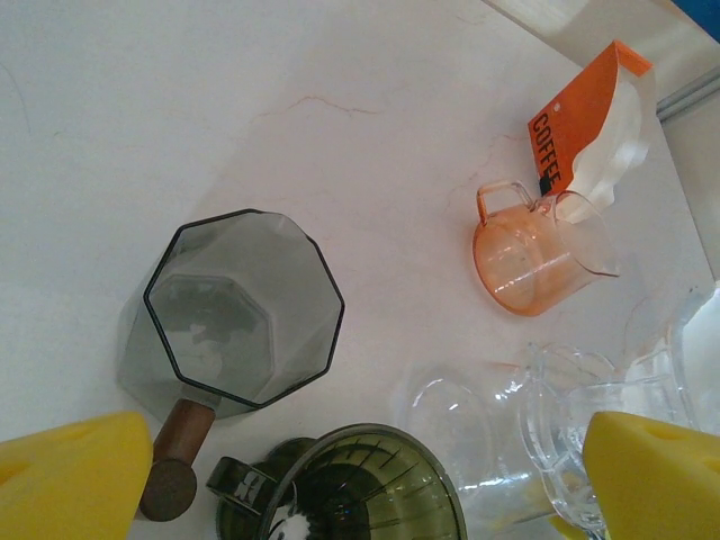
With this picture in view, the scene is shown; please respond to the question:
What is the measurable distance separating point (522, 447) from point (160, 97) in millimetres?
378

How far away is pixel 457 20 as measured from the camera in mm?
543

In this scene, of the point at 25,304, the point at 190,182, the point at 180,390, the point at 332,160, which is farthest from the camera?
the point at 332,160

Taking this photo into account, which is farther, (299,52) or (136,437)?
(299,52)

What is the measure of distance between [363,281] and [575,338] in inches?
9.95

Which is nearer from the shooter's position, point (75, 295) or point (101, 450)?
point (101, 450)

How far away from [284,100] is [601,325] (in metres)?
0.401

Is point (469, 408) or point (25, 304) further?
point (469, 408)

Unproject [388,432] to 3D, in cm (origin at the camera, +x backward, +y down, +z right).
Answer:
(-20.6, 7.6, 1.3)

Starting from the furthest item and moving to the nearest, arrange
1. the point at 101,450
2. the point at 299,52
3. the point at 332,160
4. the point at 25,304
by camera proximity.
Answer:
the point at 299,52
the point at 332,160
the point at 25,304
the point at 101,450

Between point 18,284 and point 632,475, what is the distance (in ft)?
0.860

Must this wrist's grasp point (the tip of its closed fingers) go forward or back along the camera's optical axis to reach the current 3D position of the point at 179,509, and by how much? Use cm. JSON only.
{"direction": "forward", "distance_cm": 5.2}

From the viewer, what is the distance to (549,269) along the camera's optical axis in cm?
35.6

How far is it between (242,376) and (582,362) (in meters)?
0.343

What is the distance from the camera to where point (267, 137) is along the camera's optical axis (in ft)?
1.085

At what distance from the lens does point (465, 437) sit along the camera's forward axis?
13.08 inches

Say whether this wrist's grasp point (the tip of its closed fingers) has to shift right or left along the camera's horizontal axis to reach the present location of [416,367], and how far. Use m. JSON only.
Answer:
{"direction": "right", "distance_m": 0.041}

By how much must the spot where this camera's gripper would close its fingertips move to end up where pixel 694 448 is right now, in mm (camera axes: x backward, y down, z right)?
(21, -5, 54)

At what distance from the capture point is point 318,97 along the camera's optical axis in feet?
1.224

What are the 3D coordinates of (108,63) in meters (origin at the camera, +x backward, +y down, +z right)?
(-0.284, -0.134, -0.163)

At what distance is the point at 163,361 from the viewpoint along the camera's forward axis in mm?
163

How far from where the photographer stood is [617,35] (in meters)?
0.688

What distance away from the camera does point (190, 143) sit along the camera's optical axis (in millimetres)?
295

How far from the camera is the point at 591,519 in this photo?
280 millimetres

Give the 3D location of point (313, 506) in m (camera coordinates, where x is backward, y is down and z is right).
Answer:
(-0.247, 0.133, -0.027)

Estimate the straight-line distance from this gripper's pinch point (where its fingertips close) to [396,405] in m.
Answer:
0.226

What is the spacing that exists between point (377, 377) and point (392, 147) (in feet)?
0.679
